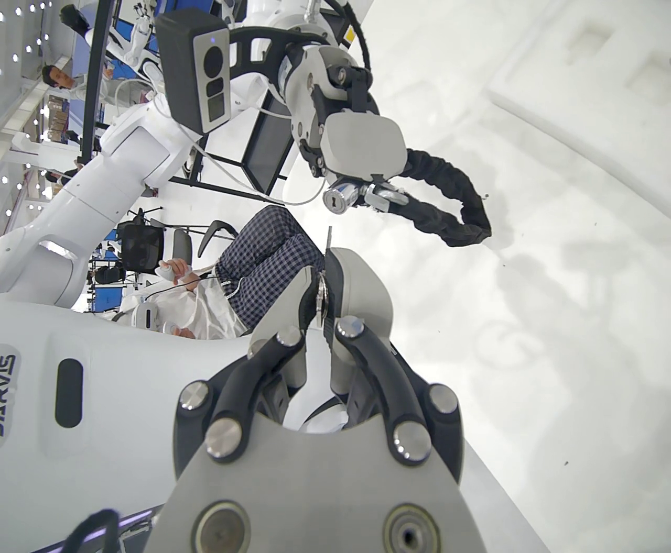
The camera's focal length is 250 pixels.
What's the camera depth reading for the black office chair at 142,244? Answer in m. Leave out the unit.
2.327
